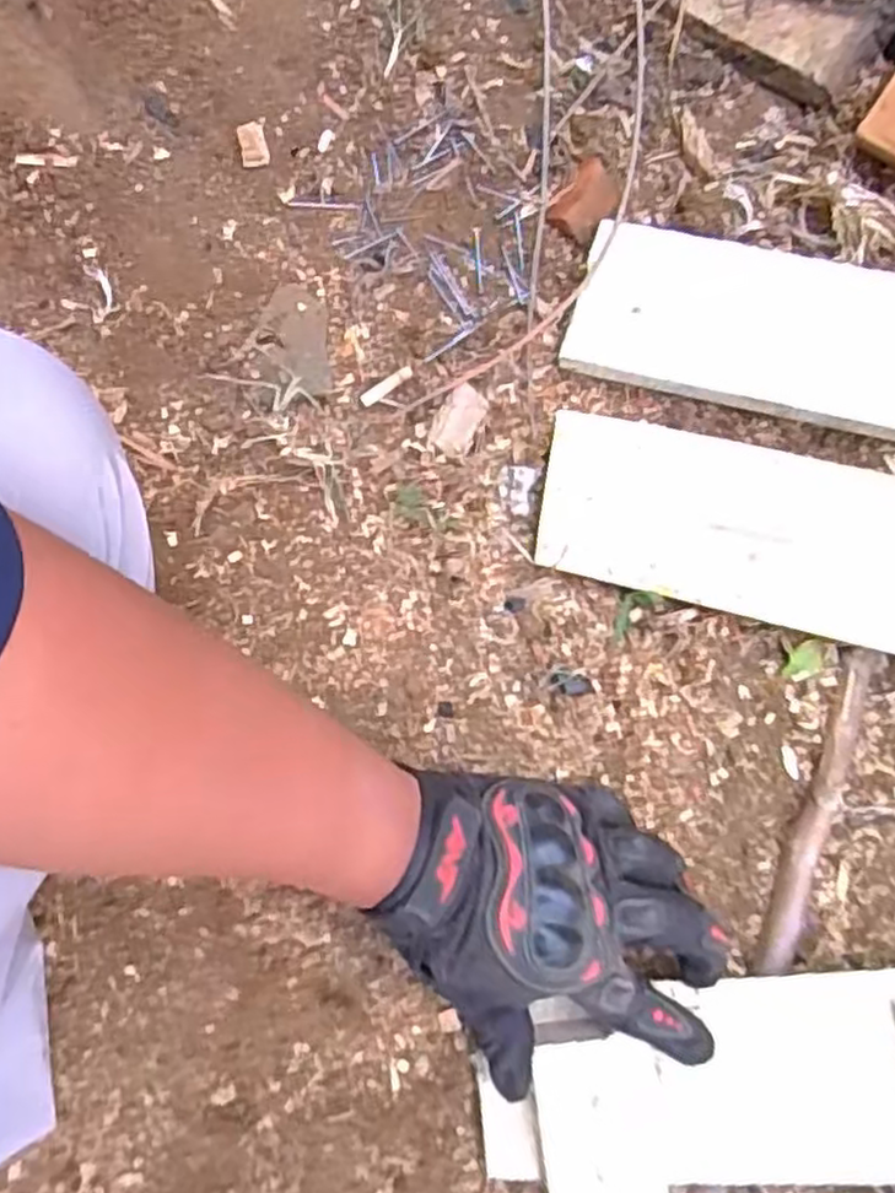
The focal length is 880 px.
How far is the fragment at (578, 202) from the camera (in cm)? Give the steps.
Endpoints: (609, 169), (562, 234)
Real size ≈ 4.8 cm
Size in the image = √((609 - 562)² + (234 - 169)²) = 80 px
Distance = focal length × real size / size in the image = 880 × 4.8 / 80 = 52.8 cm
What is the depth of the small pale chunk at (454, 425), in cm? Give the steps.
Endpoints: (472, 385), (439, 454)
Real size ≈ 4.3 cm
Size in the image = √((472 - 439)² + (454 - 385)²) = 76 px
Distance = focal length × real size / size in the image = 880 × 4.3 / 76 = 49.8 cm
